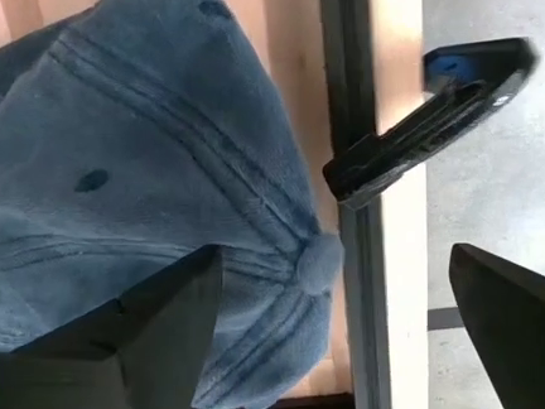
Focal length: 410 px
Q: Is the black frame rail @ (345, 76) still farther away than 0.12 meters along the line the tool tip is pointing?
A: no
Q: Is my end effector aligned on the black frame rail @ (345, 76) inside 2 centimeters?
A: no
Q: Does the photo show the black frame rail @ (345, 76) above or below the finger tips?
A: above
